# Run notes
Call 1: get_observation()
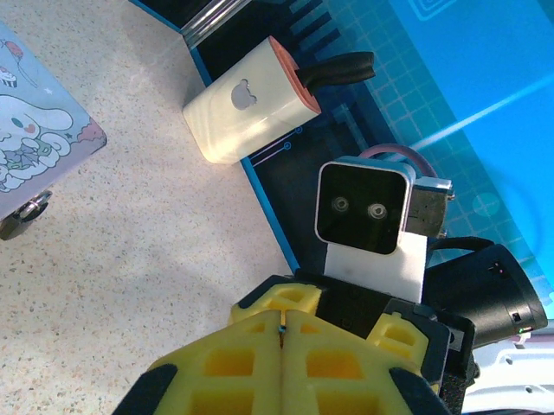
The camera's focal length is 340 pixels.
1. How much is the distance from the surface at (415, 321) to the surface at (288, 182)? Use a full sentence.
The direct distance between the surface at (415, 321) and the surface at (288, 182) works out to 24.8 inches.
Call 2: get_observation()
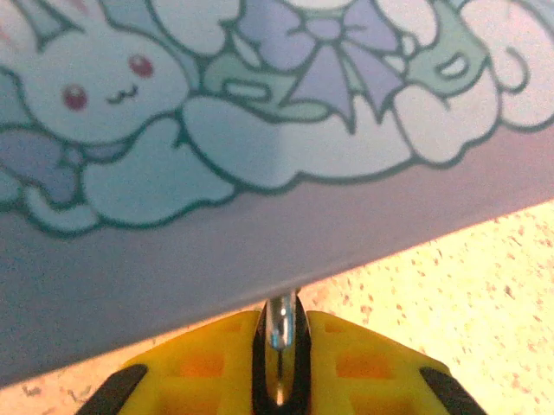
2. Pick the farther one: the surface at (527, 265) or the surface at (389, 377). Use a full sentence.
Checking the surface at (527, 265) against the surface at (389, 377), the farther from the camera turns out to be the surface at (527, 265).
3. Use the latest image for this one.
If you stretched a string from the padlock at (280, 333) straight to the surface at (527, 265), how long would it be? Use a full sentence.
The estimated distance from the surface at (527, 265) to the padlock at (280, 333) is 5.5 inches.
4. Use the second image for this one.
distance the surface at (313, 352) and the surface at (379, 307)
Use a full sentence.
From the surface at (313, 352) to the surface at (379, 307) it is 2.4 inches.
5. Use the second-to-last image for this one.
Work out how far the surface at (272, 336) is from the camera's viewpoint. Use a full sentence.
The surface at (272, 336) has a depth from the camera of 2.9 inches.
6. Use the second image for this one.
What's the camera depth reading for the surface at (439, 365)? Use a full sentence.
Seen from the camera, the surface at (439, 365) lies at a depth of 2.5 inches.
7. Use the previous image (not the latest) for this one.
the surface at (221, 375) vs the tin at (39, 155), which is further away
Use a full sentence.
Of the surface at (221, 375) and the tin at (39, 155), the one farther from the camera is the tin at (39, 155).
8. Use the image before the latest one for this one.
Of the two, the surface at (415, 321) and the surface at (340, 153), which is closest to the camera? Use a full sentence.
The surface at (415, 321) and the surface at (340, 153) differ in depth, and the closer of them is the surface at (415, 321).
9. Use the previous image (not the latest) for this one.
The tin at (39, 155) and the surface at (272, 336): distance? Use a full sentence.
Taking depth into account, the tin at (39, 155) and the surface at (272, 336) are 9.7 inches apart.
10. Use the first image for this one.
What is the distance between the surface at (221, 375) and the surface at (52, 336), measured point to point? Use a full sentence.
The surface at (52, 336) lies at a distance from the surface at (221, 375) of about 10.3 inches.
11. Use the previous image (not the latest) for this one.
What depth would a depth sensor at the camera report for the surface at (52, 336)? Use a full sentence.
Judging by eye, the surface at (52, 336) is 10.3 inches from the camera.
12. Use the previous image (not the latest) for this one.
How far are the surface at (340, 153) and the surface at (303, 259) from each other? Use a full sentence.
The estimated distance from the surface at (303, 259) to the surface at (340, 153) is 9.6 inches.
